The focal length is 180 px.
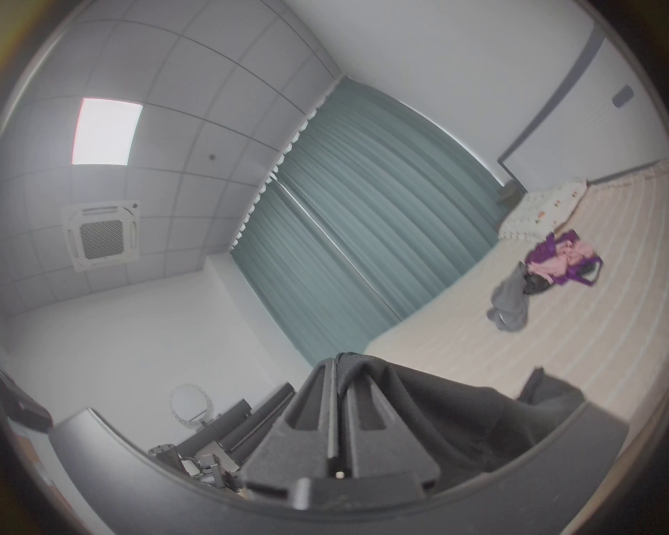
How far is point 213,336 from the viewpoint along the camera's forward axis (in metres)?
2.262

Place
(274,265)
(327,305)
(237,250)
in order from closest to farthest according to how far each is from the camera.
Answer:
(327,305) < (274,265) < (237,250)

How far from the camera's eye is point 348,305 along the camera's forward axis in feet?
7.071

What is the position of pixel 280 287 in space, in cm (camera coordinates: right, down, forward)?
(-79.7, 29.1, 262.0)

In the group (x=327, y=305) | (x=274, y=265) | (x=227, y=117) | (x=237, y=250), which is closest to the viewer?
(x=227, y=117)

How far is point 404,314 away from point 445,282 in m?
0.559

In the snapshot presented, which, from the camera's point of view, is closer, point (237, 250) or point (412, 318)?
point (412, 318)

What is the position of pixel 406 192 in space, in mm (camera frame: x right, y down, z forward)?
(729, -764, 1664)

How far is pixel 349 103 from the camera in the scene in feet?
5.582

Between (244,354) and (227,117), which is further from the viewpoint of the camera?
(244,354)

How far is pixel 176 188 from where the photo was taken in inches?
59.22

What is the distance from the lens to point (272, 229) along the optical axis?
98.91 inches

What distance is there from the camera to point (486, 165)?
48.02 inches

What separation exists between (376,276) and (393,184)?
99.1 centimetres

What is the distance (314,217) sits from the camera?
7.121ft

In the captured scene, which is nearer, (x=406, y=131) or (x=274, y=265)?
(x=406, y=131)

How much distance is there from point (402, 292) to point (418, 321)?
59.7 cm

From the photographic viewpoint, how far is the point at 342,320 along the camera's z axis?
2.227m

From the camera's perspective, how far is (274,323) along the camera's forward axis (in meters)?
2.757

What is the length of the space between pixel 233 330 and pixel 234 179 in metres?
2.232

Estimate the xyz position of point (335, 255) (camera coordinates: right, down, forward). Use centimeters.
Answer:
(1.8, -15.1, 212.6)

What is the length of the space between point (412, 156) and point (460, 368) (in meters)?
1.845

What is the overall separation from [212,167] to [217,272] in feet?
5.481
